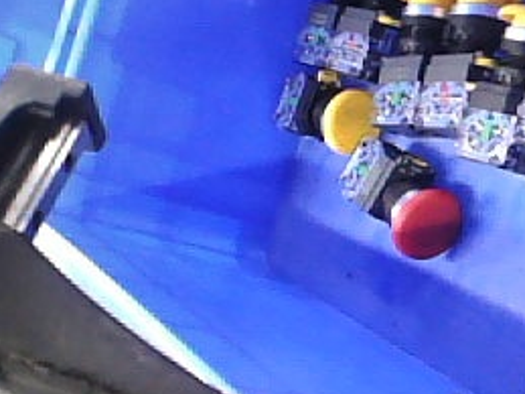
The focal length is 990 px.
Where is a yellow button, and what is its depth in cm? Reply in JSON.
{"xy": [349, 112], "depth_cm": 51.6}
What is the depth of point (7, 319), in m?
0.173
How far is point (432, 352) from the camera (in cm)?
45.1
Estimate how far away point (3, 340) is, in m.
0.173
